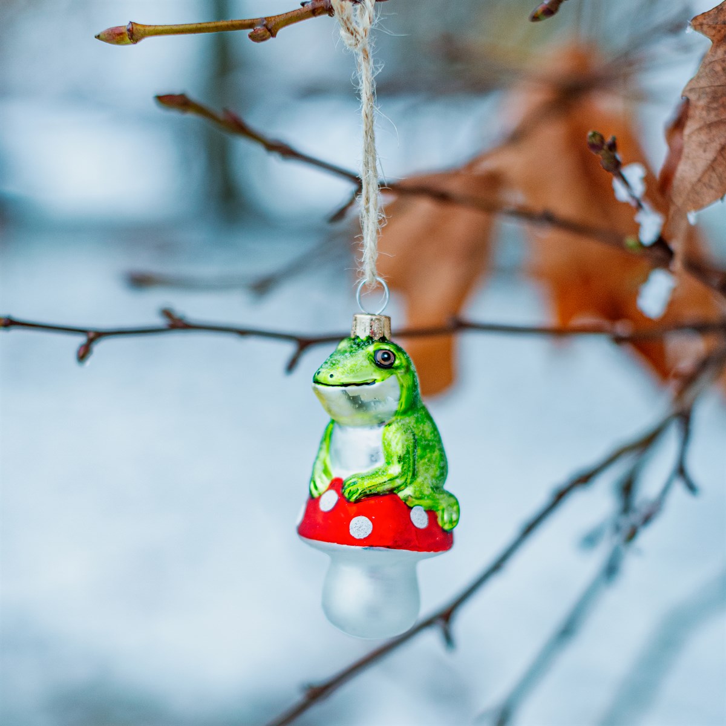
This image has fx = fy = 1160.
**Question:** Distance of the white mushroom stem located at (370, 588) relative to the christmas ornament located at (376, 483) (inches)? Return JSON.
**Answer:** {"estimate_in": 1.0}

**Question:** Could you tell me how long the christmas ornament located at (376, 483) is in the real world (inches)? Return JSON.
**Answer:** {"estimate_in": 3.0}

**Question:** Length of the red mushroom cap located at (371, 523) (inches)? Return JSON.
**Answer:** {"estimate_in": 1.4}

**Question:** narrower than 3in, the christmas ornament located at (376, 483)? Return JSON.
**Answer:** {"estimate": true}

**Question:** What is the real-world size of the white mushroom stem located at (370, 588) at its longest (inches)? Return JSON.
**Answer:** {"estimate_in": 1.3}

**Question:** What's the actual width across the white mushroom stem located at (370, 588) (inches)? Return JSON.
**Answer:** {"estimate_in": 0.9}

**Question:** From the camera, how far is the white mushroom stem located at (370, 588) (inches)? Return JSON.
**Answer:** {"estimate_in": 11.0}

